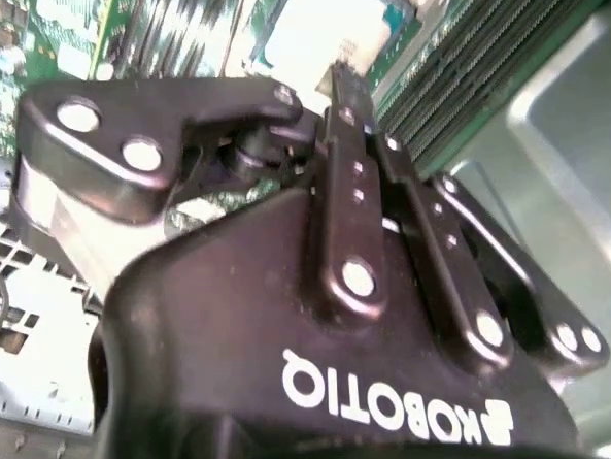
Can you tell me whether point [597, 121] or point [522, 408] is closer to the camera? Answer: point [522, 408]
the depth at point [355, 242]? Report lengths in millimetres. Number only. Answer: 69
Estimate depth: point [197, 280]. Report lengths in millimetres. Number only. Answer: 57
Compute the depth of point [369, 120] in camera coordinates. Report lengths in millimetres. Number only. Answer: 123
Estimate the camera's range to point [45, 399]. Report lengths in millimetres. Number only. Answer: 235
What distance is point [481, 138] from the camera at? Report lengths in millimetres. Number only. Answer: 206
